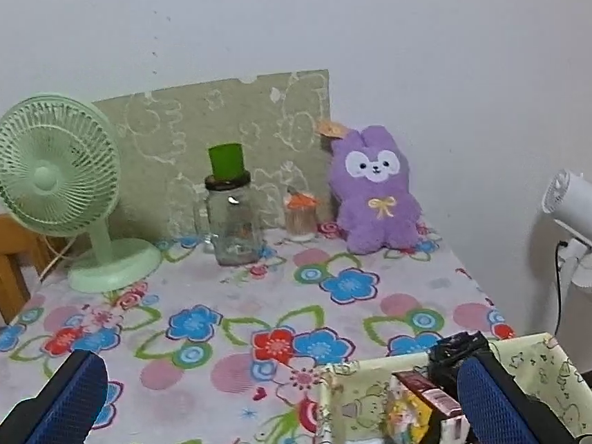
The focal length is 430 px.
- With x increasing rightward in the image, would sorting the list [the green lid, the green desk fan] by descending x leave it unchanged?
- Yes.
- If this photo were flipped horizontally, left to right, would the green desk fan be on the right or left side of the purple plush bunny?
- Right.
